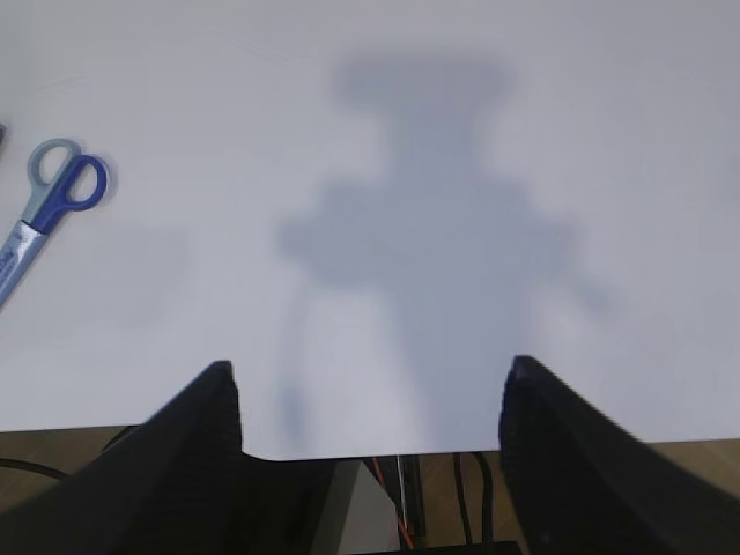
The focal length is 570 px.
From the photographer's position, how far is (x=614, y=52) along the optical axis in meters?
0.327

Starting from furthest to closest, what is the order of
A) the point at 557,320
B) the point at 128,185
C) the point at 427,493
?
the point at 427,493, the point at 128,185, the point at 557,320

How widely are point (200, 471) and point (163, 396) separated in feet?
0.863

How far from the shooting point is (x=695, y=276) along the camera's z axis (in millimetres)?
315

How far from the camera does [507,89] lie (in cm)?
33.1

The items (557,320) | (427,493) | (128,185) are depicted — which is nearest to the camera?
(557,320)

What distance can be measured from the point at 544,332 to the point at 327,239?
0.134 meters

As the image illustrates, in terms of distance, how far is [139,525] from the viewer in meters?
0.071

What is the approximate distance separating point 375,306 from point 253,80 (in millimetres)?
155

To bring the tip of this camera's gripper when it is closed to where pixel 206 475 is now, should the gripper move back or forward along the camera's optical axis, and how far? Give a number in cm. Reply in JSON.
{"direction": "back", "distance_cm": 2.3}

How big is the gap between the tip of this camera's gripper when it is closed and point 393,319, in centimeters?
20.7

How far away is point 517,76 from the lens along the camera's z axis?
331mm

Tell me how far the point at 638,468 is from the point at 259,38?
0.330 metres

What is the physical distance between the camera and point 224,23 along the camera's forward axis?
34.9 centimetres

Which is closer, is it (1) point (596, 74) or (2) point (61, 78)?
(1) point (596, 74)

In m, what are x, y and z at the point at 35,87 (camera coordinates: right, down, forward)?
(-0.210, -0.105, 0.357)

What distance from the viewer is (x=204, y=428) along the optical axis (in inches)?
3.77

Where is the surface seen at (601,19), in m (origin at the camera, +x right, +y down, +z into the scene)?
(0.132, -0.136, 0.329)

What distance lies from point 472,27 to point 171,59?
183 millimetres

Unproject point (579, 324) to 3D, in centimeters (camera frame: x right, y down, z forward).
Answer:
(11.6, 3.9, 31.9)

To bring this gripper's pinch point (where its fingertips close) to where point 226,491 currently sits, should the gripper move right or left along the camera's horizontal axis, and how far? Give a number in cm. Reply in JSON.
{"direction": "left", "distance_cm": 2.6}

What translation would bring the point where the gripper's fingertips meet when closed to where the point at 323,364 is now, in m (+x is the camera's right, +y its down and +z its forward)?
(-0.027, 0.038, 0.208)

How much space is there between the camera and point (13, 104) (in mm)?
357

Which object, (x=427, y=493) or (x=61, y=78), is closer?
(x=61, y=78)

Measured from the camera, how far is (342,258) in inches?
13.09

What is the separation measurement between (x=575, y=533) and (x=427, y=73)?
0.960 feet

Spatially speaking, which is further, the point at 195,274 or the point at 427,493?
the point at 427,493
